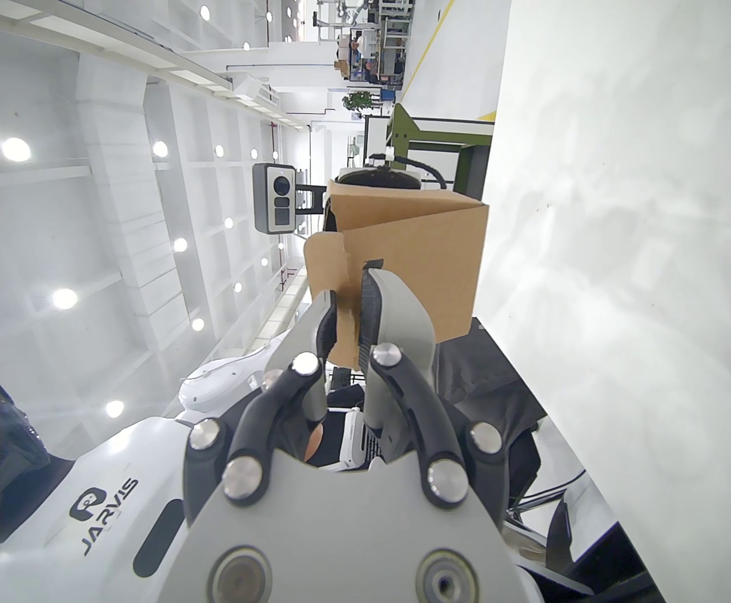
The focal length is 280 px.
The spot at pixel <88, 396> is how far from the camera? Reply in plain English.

Somewhere near 3.49 m.

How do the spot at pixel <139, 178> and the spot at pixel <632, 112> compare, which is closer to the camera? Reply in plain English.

Closer: the spot at pixel <632, 112>

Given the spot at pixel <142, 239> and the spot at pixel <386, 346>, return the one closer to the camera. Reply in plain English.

The spot at pixel <386, 346> is nearer.

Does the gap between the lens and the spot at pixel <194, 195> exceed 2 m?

yes

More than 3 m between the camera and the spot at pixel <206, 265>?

yes

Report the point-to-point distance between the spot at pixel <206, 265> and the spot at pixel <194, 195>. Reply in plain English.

Around 1.30 m.

